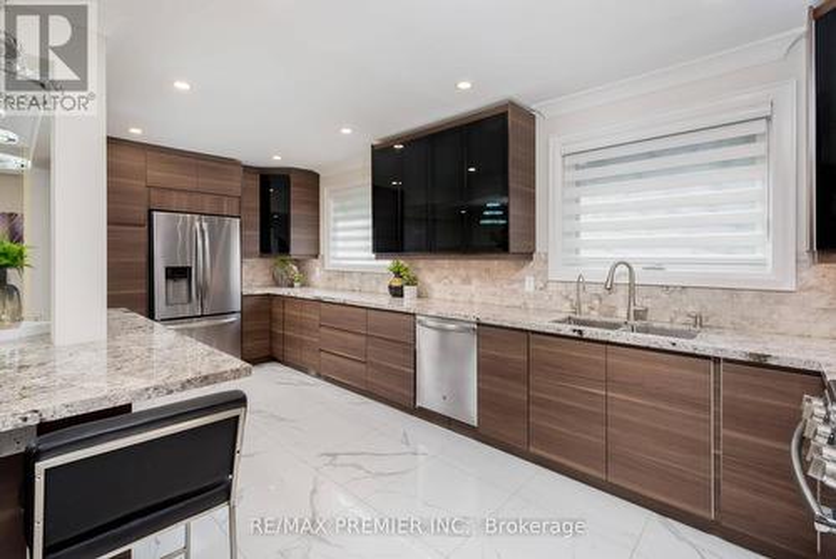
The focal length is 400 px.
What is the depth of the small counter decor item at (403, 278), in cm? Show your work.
Edges: (402, 260), (402, 298)
Real size: about 38.6 cm
Size in the image = 298 - 260 = 38 px
Distance from the camera = focal length * real size / size in the image = 400 * 38.6 / 38 = 406.3 cm
